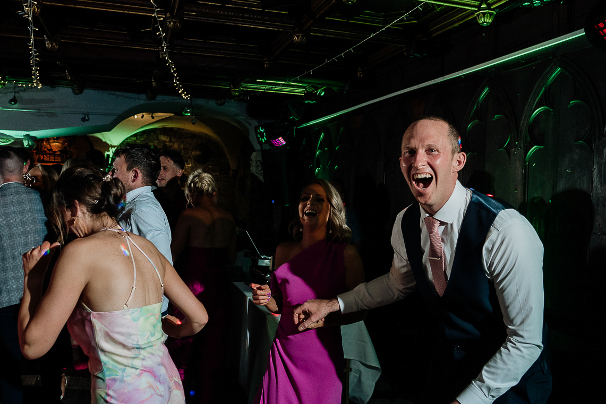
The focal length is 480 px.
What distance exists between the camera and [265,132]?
8.34m

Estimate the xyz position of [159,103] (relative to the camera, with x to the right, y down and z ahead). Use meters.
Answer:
(-2.49, -1.70, 8.18)

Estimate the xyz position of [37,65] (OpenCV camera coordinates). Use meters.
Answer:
(-3.60, -1.85, 6.32)

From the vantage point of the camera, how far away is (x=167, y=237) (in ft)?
9.00

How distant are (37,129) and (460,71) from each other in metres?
6.69

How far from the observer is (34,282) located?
1702mm

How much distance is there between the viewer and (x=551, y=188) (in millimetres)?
3386

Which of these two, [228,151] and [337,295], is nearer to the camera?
[337,295]

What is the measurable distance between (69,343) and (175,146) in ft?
25.7

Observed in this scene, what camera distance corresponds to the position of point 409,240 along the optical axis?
1939 mm

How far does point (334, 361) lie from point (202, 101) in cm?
691

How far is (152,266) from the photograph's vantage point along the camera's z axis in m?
1.70

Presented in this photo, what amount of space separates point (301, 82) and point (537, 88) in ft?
12.9

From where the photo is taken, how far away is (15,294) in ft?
10.1

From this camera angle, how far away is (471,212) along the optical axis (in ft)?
5.67

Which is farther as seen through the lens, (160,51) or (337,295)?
(160,51)

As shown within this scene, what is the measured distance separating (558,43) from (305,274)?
2.41m

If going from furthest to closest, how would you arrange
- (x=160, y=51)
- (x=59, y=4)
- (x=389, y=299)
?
(x=160, y=51), (x=59, y=4), (x=389, y=299)

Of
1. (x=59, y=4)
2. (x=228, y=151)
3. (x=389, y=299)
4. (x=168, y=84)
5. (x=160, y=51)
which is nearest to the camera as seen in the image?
(x=389, y=299)

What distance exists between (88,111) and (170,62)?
3.05 metres

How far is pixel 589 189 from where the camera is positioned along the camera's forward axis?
10.1 feet

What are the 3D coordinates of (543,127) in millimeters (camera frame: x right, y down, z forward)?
(1712, -532, 3469)

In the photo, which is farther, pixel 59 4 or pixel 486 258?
pixel 59 4
